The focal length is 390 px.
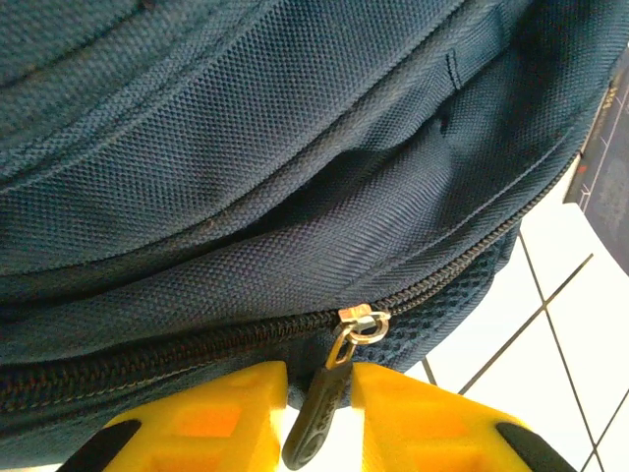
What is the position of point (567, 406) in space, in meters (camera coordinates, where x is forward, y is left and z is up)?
(0.229, -0.151, -0.100)

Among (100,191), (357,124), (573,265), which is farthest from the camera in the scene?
(573,265)

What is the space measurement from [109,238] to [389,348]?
0.267ft

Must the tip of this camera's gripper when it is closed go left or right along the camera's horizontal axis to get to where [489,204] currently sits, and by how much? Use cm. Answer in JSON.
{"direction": "right", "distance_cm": 4.7}

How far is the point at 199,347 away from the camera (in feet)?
0.28

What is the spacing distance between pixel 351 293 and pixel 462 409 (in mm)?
40

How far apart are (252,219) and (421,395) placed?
0.05 m

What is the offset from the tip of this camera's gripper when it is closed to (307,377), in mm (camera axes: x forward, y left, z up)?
(13, 3, -4)

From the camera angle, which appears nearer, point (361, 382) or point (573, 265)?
point (361, 382)

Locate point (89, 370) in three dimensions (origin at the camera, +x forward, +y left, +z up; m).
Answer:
(0.077, 0.044, -0.026)

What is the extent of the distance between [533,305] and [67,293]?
0.749ft

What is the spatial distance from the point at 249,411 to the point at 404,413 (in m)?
0.03

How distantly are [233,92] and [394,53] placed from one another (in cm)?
3.4

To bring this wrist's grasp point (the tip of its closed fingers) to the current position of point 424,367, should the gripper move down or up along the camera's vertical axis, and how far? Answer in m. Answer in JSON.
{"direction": "down", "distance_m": 0.023}

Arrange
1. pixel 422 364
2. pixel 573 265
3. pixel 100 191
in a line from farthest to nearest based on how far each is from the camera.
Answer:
1. pixel 573 265
2. pixel 422 364
3. pixel 100 191

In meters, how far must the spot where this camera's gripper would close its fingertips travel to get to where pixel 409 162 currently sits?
0.06

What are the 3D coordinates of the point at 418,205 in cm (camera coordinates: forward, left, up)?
(10.0, -2.7, 0.9)

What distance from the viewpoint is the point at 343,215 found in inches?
3.50

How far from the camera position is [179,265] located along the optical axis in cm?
8.1

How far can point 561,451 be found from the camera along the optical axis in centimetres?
22.0

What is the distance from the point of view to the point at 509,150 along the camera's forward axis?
0.341 feet

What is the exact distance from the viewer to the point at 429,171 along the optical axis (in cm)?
10.1

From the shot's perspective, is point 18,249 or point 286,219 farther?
point 286,219

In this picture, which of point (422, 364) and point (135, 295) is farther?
point (422, 364)

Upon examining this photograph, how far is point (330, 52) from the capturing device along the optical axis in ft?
0.24

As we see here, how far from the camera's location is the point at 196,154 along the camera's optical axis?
0.239 ft

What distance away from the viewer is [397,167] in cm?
9.5
